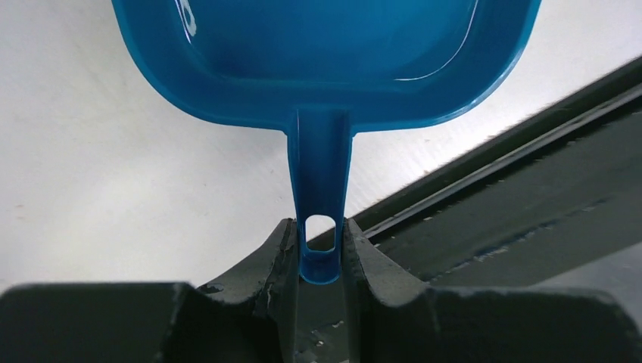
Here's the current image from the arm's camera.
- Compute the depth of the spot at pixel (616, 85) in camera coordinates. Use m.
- 0.193 m.
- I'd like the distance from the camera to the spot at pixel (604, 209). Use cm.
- 24.5 cm.
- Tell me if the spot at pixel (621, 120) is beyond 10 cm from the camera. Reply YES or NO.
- YES.
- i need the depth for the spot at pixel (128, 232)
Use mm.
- 240 mm.
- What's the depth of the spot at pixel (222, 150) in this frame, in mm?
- 205 mm.
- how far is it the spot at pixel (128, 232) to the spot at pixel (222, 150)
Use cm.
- 10.5 cm.
